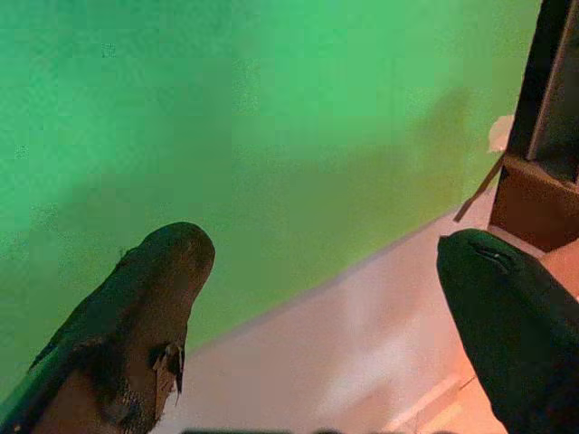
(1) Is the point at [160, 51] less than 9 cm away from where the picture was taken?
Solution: Nope
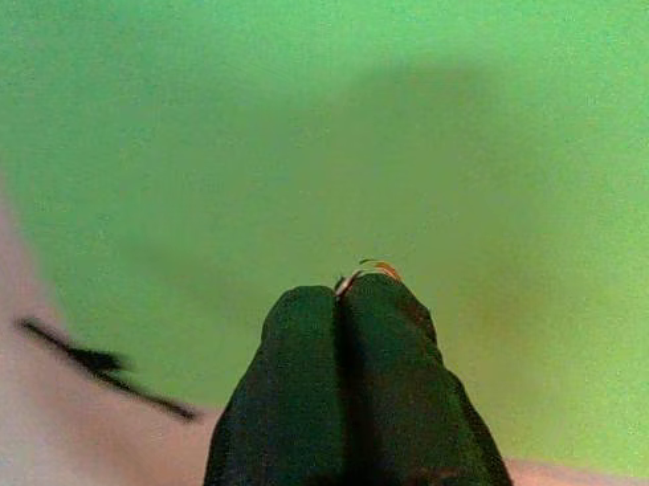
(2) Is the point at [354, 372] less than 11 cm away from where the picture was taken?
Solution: Yep
